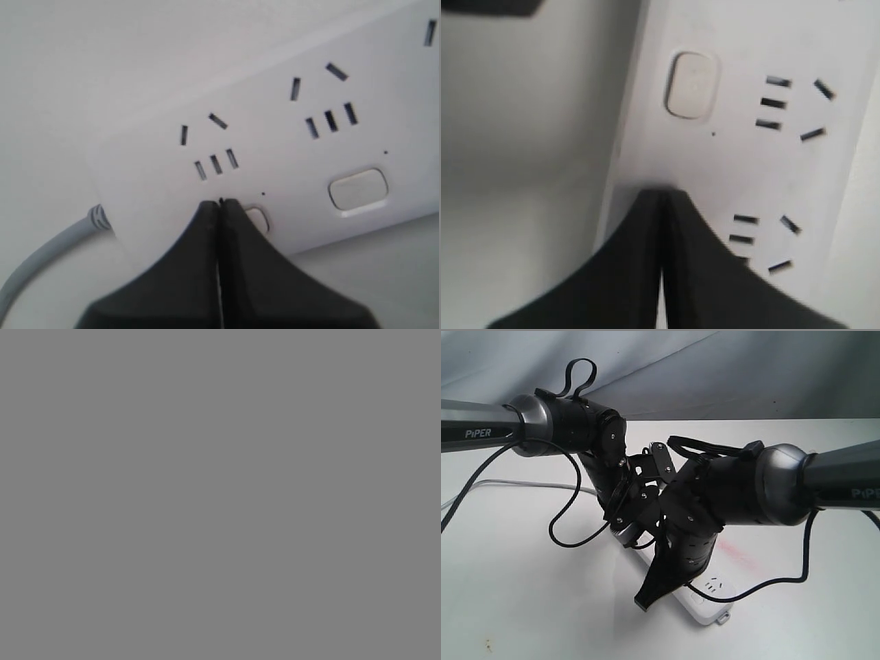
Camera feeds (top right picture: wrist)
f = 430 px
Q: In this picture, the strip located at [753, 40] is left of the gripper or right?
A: right
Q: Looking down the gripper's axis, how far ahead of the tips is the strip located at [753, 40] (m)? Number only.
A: 0.013
